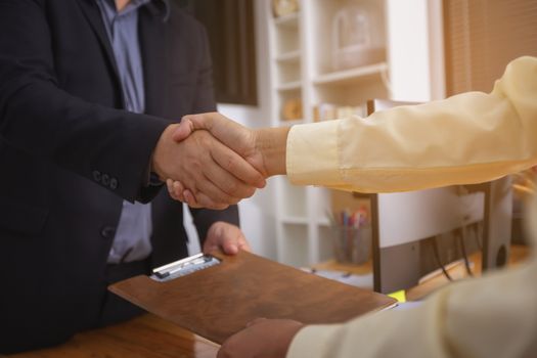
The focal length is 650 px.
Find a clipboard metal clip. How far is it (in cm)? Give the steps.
Location: (184, 267)
Endpoints: (150, 277), (218, 259)
Size in the image = sqrt((218 - 150)^2 + (277 - 259)^2) = 70 px
Physical size: about 9.2 cm
Depth = focal length * physical size / size in the image = 650 * 9.2 / 70 = 85.4 cm
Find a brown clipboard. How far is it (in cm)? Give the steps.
Location: (248, 296)
Endpoints: (108, 287), (395, 302)
Size in the image = sqrt((395 - 108)^2 + (302 - 287)^2) = 287 px
Physical size: about 33.6 cm
Depth = focal length * physical size / size in the image = 650 * 33.6 / 287 = 76.1 cm
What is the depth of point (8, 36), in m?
0.91
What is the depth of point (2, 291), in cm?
94.2
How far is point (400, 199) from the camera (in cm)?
94.3
